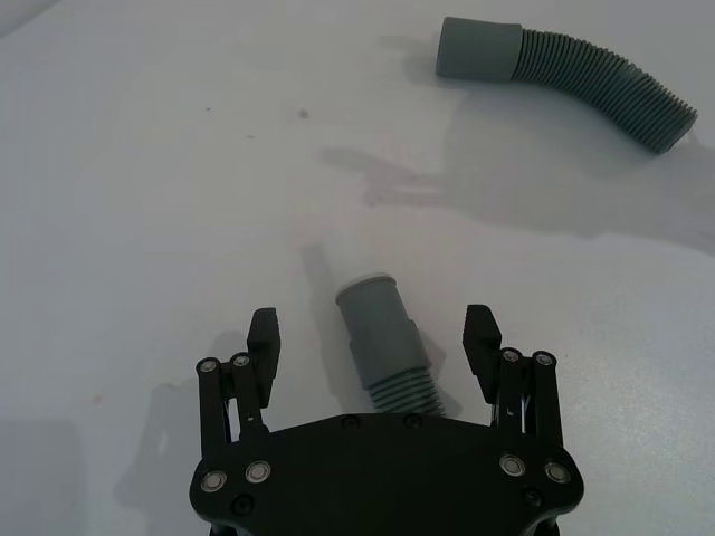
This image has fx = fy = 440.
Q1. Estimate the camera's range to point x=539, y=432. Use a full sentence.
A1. Point x=539, y=432 sits 11.4 cm from the camera.

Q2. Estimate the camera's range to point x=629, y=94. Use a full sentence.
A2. Point x=629, y=94 sits 24.2 cm from the camera.

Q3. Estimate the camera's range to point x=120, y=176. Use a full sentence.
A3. Point x=120, y=176 sits 20.5 cm from the camera.

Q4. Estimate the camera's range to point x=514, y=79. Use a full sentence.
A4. Point x=514, y=79 sits 26.9 cm from the camera.

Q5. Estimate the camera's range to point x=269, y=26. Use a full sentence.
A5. Point x=269, y=26 sits 26.5 cm from the camera.

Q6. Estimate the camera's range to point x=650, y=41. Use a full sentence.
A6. Point x=650, y=41 sits 31.3 cm from the camera.

